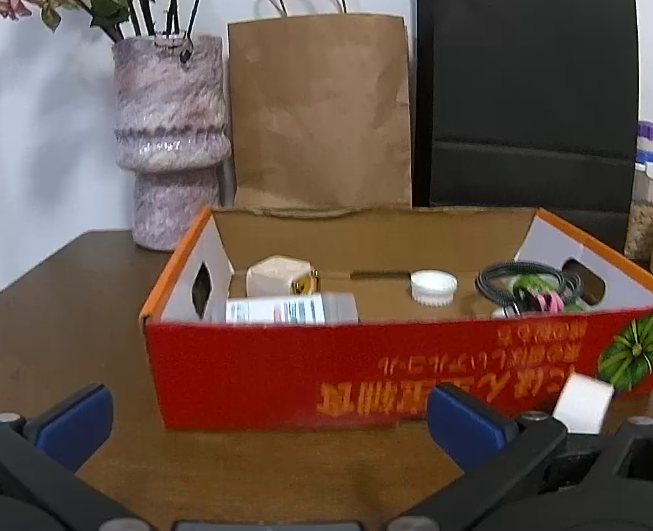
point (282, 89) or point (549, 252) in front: Point (549, 252)
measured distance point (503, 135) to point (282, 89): 24 centimetres
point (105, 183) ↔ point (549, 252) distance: 55 centimetres
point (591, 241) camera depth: 37 centimetres
